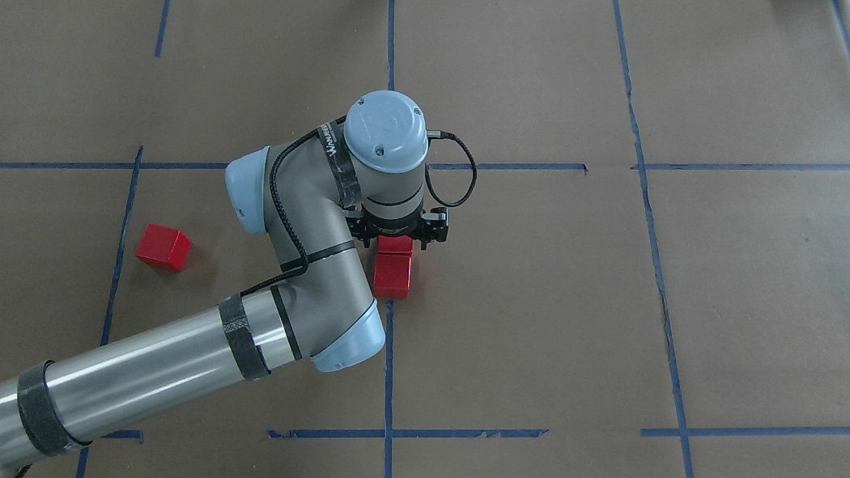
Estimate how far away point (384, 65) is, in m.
0.971
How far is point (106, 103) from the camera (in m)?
0.934
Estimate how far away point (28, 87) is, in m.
0.939
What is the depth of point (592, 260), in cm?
84.8
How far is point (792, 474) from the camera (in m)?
0.741
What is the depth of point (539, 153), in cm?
90.4
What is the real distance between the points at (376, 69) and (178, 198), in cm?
38.9
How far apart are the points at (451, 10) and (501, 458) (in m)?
0.747
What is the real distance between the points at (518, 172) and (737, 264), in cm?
35.1
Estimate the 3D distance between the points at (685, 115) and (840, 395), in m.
0.467
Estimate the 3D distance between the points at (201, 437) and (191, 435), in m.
0.014
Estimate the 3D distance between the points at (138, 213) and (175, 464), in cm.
36.9
